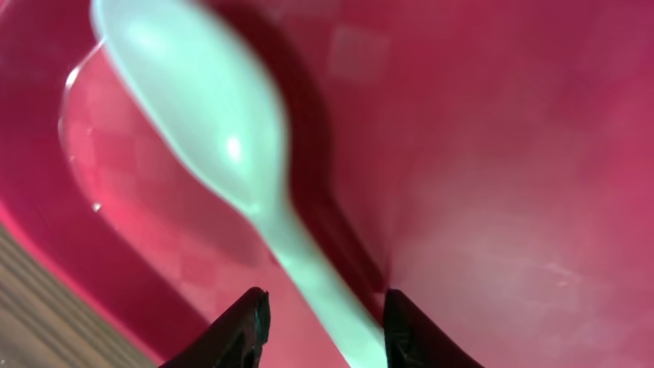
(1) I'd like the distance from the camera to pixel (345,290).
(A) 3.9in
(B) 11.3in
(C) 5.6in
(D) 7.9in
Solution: A
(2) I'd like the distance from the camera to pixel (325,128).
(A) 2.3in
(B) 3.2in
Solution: B
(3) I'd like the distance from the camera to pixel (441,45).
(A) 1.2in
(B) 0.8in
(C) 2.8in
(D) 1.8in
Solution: C
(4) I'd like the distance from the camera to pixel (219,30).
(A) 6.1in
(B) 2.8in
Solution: B
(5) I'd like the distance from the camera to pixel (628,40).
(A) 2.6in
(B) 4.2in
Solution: A
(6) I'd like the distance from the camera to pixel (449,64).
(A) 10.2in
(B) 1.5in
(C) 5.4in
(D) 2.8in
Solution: D
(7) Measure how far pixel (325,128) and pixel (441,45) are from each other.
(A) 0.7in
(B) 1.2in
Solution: B
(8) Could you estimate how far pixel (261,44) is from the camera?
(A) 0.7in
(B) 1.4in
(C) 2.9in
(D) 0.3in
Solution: C
